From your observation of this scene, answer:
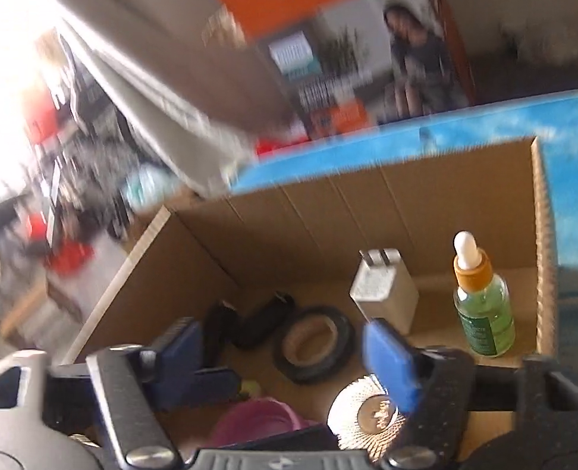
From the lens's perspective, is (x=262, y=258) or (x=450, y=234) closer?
(x=450, y=234)

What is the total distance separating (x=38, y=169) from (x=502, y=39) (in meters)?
2.138

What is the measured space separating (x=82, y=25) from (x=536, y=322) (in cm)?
137.1

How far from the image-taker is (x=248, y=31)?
1012mm

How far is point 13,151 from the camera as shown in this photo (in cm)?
214.4

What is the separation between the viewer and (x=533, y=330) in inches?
10.46

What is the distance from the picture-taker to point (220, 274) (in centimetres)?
43.6

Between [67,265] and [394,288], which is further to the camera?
[67,265]

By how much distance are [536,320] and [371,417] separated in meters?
0.134

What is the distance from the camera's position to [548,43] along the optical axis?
125.1cm

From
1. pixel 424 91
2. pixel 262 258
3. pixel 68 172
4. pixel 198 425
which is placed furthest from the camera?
pixel 68 172

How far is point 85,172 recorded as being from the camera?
1.825m

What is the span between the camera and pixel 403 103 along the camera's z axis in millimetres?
1074

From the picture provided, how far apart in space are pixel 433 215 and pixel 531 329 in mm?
107

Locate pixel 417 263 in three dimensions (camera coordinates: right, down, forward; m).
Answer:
(0.101, 0.023, 0.341)

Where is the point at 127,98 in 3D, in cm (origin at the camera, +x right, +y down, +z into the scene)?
(-55.4, -46.7, 141.2)

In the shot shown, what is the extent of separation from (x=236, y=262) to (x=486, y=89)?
127.8 cm

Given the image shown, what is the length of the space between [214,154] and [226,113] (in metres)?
0.188

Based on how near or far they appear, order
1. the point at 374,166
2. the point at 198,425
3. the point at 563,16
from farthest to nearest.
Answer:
the point at 563,16
the point at 198,425
the point at 374,166

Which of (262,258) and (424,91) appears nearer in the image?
(262,258)

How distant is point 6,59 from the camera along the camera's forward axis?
2.010 m

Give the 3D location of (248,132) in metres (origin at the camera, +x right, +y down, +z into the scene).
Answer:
(-0.134, -0.342, 1.460)

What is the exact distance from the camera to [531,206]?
262mm
